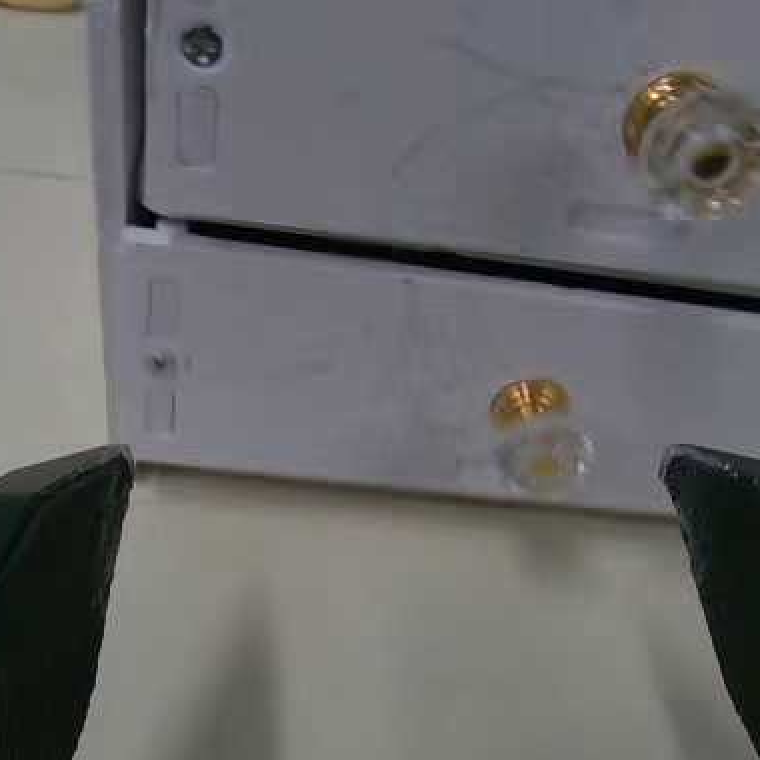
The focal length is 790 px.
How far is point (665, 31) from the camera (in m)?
0.11
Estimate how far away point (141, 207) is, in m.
0.14
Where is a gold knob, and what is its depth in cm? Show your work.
Pixel: (703, 143)
Opposite edges: (643, 89), (749, 195)
Apparent span = √((749 - 643)² + (195 - 89)²) = 150 px
Physical span ≈ 2.2 cm
Depth = focal length · physical span / apparent span = 790 · 2.2 / 150 = 11.6 cm
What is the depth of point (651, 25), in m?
0.11
